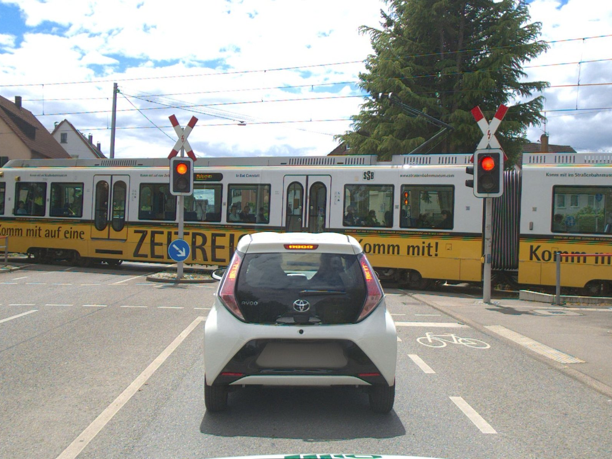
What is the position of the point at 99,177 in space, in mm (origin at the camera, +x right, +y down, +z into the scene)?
(-7186, -1725, 21392)

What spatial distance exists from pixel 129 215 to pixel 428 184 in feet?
33.4

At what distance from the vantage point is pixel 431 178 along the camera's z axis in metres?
17.2

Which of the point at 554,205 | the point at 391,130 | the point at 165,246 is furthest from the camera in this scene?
the point at 391,130

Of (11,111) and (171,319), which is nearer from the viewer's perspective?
(171,319)

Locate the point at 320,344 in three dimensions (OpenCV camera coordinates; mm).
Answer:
(115, 888, 5006)

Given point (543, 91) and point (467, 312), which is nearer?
point (467, 312)

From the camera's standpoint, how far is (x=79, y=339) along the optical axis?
8216 millimetres

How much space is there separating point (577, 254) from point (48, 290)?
1307cm

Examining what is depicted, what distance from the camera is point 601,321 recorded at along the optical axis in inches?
425

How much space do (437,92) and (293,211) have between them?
10.6m

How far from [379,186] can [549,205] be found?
14.9 ft

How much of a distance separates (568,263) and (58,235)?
54.8ft

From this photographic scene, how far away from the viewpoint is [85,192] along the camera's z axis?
21779 millimetres

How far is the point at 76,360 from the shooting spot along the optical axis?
7.02 m

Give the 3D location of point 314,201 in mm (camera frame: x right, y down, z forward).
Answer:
(247, -800, 18398)

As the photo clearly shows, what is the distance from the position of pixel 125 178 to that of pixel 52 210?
3.95 metres

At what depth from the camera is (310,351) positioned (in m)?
5.07

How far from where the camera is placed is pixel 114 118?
1564 inches

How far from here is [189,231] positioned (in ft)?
65.6

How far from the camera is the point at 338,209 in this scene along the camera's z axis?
805 inches

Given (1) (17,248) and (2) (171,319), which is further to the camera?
(1) (17,248)

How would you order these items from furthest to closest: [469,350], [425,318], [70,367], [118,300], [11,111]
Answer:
[11,111]
[118,300]
[425,318]
[469,350]
[70,367]
